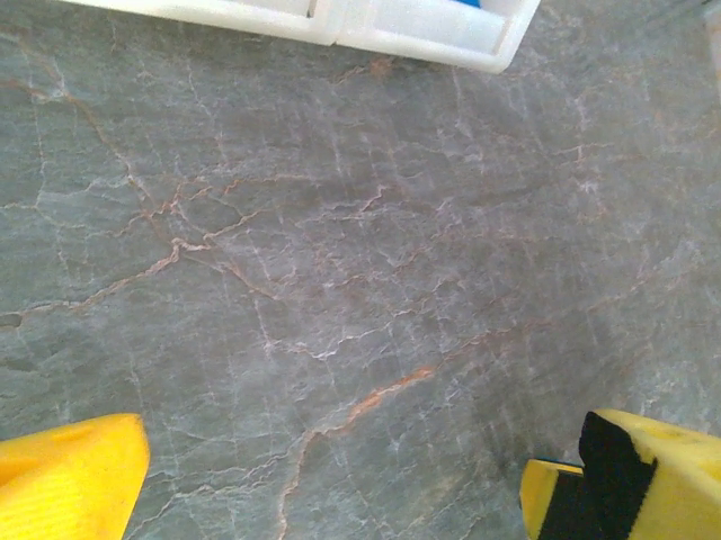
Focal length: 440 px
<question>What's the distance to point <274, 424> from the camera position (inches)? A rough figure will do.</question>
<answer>The depth is 7 inches.</answer>
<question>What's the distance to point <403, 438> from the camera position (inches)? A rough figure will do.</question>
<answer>The depth is 8 inches.</answer>
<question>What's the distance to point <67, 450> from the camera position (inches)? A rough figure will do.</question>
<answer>The depth is 3 inches.</answer>
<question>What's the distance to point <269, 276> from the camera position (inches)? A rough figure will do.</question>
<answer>The depth is 7 inches.</answer>
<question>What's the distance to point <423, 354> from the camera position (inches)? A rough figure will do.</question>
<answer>The depth is 9 inches.</answer>
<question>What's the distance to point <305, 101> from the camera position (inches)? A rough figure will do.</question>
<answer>The depth is 8 inches.</answer>
